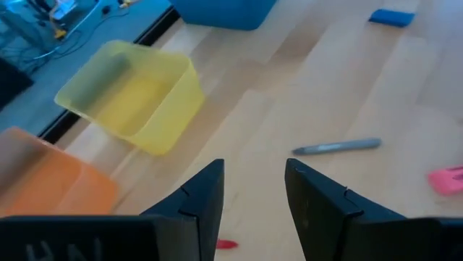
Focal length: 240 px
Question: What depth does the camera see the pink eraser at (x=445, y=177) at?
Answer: 8.2 inches

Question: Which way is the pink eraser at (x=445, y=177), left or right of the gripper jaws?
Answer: right

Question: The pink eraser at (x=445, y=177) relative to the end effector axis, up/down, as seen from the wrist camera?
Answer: 2.1 inches down

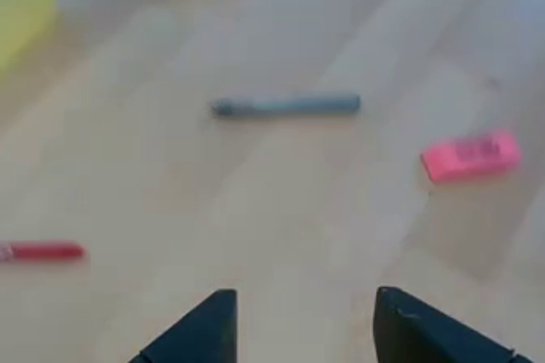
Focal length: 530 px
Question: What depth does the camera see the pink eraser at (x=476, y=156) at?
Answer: 11.4 inches

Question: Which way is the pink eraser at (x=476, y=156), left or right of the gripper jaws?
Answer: right

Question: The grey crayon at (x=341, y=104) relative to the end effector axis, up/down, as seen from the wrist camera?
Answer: 0.7 inches up

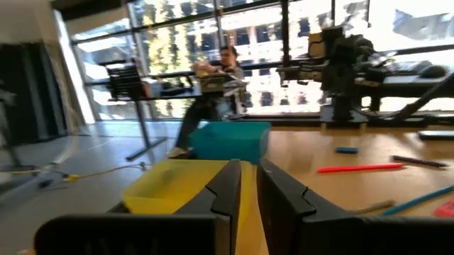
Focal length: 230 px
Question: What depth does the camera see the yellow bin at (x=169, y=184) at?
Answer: 18.2 inches

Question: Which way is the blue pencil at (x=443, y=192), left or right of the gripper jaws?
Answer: right

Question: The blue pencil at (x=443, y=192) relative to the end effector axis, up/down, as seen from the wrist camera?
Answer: 6.5 inches down

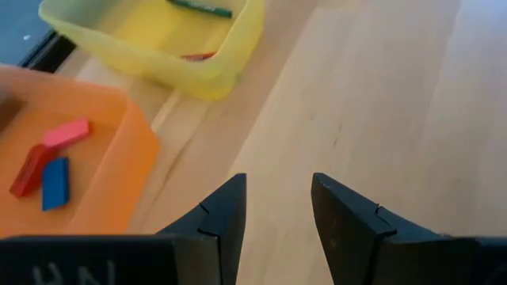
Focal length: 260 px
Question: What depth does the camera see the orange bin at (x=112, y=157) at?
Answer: 7.2 inches

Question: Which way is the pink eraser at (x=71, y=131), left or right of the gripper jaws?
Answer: left

